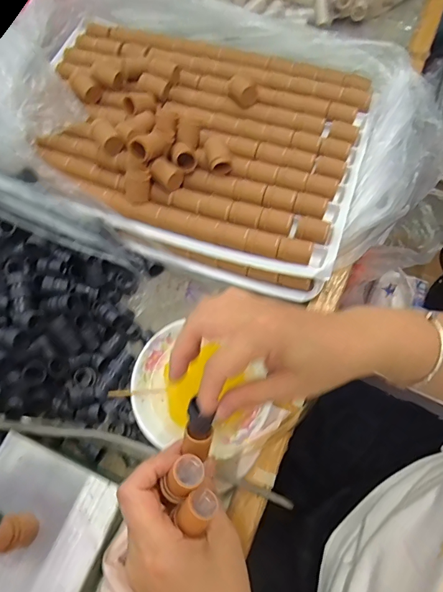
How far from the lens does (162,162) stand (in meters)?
0.449

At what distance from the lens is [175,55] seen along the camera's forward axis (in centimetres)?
54.4

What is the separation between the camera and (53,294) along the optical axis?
409mm

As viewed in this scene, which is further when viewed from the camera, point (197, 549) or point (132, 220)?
point (132, 220)

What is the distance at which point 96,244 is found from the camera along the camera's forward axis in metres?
0.423

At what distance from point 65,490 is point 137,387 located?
104 millimetres

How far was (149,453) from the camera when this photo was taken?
0.374m

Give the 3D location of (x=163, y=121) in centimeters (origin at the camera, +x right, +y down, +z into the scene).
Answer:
(-6.6, -19.8, 46.6)

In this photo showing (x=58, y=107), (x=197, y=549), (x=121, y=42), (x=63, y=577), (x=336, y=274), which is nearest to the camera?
(x=197, y=549)

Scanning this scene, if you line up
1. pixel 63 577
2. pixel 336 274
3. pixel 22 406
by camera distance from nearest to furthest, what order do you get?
1. pixel 63 577
2. pixel 22 406
3. pixel 336 274

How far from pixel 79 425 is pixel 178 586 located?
7.70 inches

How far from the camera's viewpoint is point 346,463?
1.577ft

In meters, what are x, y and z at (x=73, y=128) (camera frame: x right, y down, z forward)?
(-0.178, -0.201, 0.492)

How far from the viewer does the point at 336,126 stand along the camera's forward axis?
0.483m

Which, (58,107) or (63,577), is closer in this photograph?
(63,577)

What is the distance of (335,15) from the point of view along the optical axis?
2.004 feet

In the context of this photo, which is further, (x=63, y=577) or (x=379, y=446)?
(x=379, y=446)

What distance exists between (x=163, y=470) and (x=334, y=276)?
0.869 feet

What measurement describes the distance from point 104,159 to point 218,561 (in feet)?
1.309

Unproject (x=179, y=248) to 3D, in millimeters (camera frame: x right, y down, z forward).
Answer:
(-46, -51, 447)

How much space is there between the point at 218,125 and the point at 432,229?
1.628ft

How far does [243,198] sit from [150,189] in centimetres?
10.4

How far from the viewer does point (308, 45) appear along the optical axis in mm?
527
